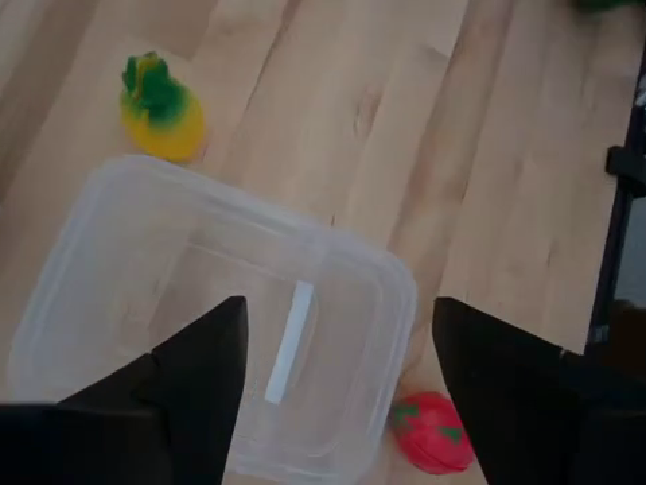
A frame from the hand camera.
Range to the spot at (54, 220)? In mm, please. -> From the viewpoint of this photo, the spot at (54, 220) is 270 millimetres away.
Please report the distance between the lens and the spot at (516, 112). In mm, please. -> The spot at (516, 112) is at a depth of 406 millimetres.
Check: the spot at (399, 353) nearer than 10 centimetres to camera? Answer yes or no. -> no
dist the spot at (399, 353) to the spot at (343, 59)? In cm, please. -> A string stretched from the spot at (399, 353) to the spot at (343, 59) would measure 24 centimetres.
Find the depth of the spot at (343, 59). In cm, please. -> The estimated depth of the spot at (343, 59) from the camera is 36 centimetres.
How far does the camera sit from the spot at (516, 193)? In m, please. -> The spot at (516, 193) appears at a camera distance of 0.40 metres.
